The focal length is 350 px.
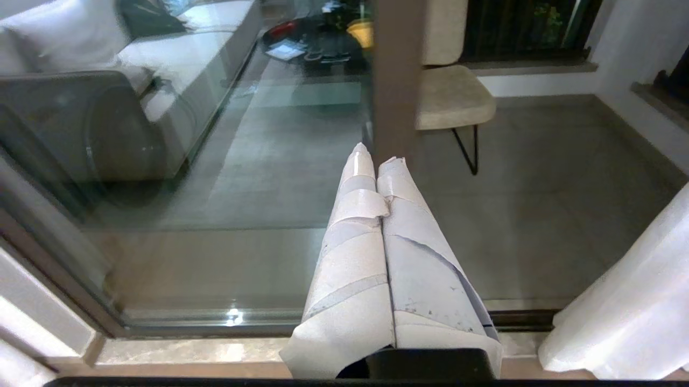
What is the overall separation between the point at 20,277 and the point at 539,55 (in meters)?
2.637

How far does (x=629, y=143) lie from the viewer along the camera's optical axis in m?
1.894

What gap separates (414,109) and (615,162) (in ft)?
5.755

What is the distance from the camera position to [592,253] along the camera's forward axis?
144.3 cm

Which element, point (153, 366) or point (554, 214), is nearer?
point (153, 366)

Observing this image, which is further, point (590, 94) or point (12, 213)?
point (590, 94)

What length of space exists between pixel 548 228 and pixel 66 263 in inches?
70.70

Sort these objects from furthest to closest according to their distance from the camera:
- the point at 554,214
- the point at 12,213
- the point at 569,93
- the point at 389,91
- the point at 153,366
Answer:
the point at 569,93 → the point at 554,214 → the point at 153,366 → the point at 12,213 → the point at 389,91

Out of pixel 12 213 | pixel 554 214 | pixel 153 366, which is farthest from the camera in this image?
pixel 554 214

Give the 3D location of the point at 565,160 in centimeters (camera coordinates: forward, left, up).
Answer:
(183.5, -116.5, 22.5)

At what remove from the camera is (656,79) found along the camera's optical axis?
180.2cm

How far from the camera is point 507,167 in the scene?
1.839 metres

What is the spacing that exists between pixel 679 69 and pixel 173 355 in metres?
2.588

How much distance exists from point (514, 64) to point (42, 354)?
2.599 meters

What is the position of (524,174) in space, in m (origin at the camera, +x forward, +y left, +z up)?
(1.791, -0.921, 0.145)

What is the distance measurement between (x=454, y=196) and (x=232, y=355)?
1210mm

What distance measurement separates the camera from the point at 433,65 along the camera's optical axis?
1.935m

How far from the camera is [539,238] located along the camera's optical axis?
1516mm

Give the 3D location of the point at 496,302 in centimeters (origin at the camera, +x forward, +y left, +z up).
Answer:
(132.1, -57.0, -38.1)

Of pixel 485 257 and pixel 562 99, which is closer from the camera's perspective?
pixel 485 257

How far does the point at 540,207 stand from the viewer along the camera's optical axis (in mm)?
1638

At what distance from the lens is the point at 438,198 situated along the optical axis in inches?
68.07

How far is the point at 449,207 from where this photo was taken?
1.680 metres
